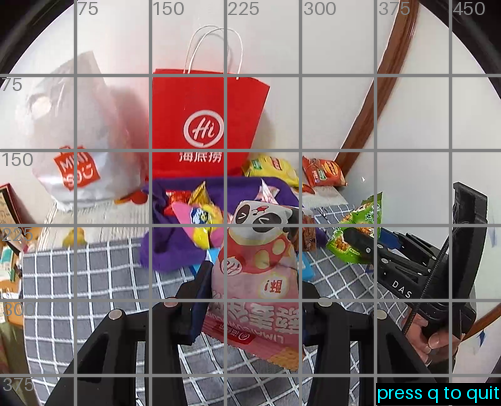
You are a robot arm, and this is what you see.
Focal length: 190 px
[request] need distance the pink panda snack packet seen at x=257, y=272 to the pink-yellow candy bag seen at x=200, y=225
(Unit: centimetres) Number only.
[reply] 23.6
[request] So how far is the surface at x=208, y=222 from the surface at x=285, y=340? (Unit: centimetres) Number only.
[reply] 25.5
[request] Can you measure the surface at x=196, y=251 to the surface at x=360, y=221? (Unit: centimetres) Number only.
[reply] 23.4
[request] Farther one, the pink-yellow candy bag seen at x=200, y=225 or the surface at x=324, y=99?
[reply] surface at x=324, y=99
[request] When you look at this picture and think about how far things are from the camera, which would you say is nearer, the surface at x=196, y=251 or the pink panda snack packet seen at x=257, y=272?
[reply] pink panda snack packet seen at x=257, y=272
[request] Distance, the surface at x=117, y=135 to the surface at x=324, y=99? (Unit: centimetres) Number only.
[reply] 58.1
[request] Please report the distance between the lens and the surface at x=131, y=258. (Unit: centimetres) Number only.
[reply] 27.5
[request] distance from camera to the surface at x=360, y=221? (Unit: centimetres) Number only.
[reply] 18.1
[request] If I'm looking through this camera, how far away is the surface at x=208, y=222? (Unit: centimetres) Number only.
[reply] 30.8
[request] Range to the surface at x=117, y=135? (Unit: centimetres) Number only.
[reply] 28.0
